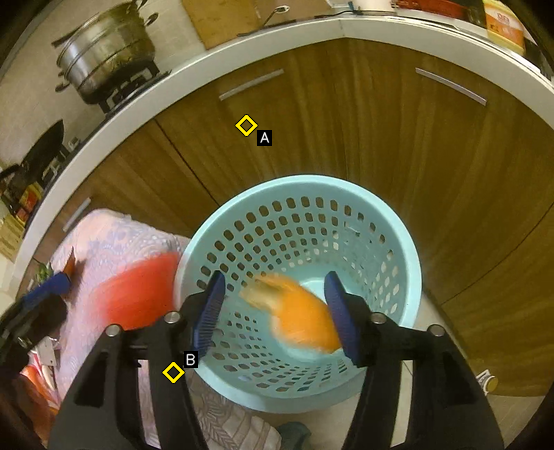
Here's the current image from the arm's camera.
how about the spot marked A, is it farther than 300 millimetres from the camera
Yep.

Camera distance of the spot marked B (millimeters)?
49

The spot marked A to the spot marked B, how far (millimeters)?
461

